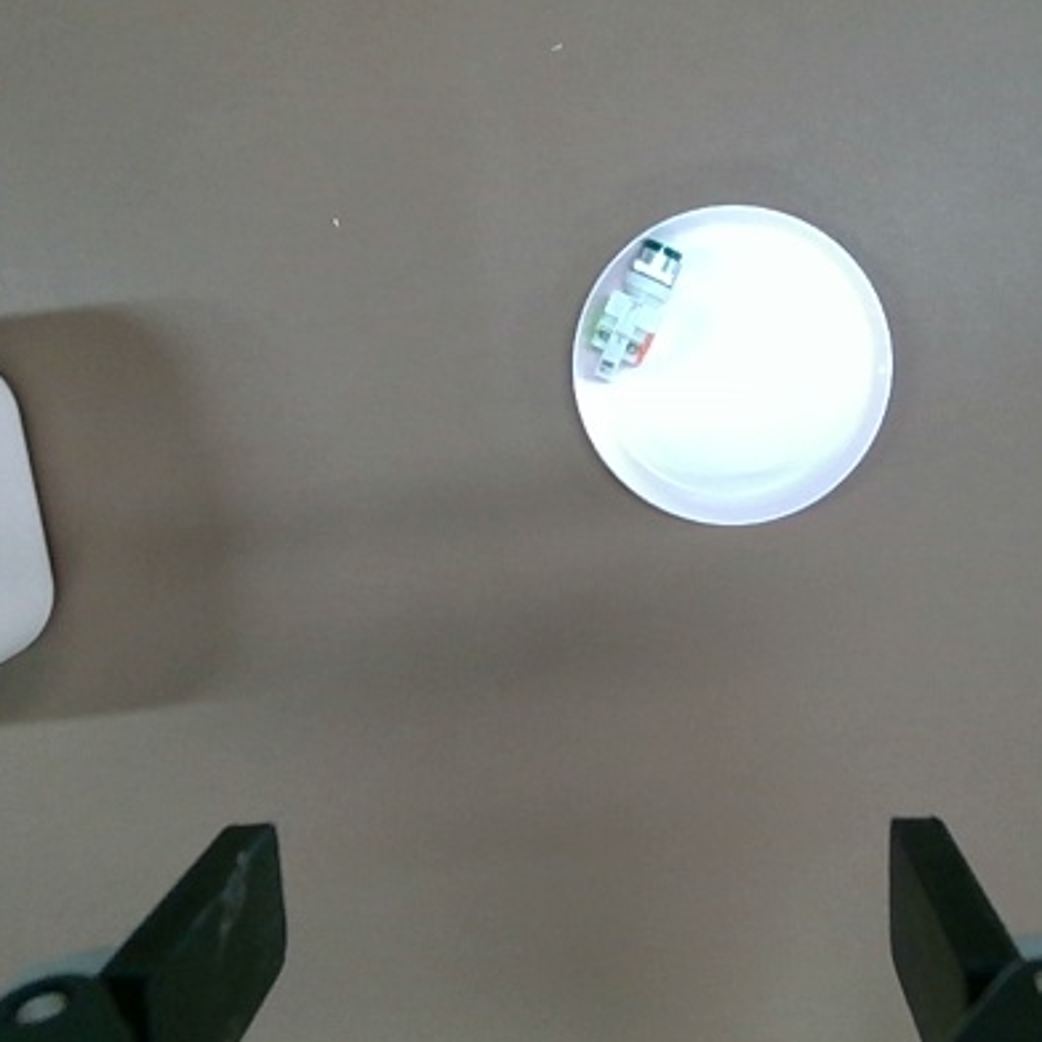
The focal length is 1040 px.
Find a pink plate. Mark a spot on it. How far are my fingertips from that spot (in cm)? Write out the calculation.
Where the fingertips would meet: at (586, 840), depth ≈ 16.4 cm
Pink plate: at (734, 371), depth ≈ 61.0 cm
Forward = object depth - fingertip depth = 61.0 - 16.4 = 44.6 cm
Right of the fingertips ≈ 5.8 cm
Down from the fingertips ≈ -11.5 cm
Total distance = √(forward² + right² + down²) = √(44.6² + 5.8² + (-11.5)²) = 46.4 cm
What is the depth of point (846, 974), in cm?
65.7
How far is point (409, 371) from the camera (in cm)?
62.7
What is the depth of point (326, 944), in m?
0.678
